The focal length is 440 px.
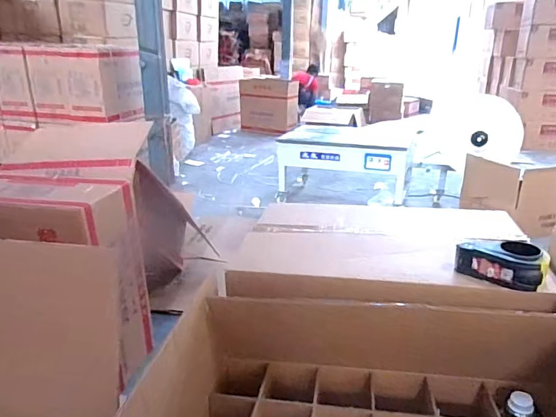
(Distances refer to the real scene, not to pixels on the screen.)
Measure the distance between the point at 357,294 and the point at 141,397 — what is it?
1.660 feet

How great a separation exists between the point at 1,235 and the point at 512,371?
1.322 m

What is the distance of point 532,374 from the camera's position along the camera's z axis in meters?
0.813

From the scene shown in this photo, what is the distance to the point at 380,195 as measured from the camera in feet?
9.049

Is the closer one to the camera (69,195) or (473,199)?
(69,195)

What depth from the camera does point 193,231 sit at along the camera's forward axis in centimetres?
219.3

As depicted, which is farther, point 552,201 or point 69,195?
point 552,201

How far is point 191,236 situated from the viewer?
2186 millimetres

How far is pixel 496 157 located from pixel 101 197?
209.0 cm

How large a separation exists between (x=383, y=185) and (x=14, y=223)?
2.076 m

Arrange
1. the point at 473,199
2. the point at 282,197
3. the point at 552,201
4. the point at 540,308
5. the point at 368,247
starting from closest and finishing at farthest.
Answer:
1. the point at 540,308
2. the point at 368,247
3. the point at 552,201
4. the point at 473,199
5. the point at 282,197

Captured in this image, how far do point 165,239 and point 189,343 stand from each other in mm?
1150

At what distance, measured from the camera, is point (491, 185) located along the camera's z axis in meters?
2.265

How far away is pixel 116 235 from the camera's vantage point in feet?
4.315

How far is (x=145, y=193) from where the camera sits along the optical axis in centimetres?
167.3

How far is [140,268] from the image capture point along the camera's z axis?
55.89 inches

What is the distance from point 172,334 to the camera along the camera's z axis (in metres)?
0.674

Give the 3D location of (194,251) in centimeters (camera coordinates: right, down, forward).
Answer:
(-42.4, 21.8, 223.2)

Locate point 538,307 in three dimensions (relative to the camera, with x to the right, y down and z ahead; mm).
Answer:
(477, 181, 786)

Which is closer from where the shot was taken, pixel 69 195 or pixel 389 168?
pixel 69 195

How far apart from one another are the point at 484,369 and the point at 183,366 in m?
0.593

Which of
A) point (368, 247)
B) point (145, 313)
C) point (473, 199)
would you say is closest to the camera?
point (368, 247)

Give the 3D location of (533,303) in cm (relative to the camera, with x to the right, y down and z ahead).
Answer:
(47.1, 17.6, 79.1)
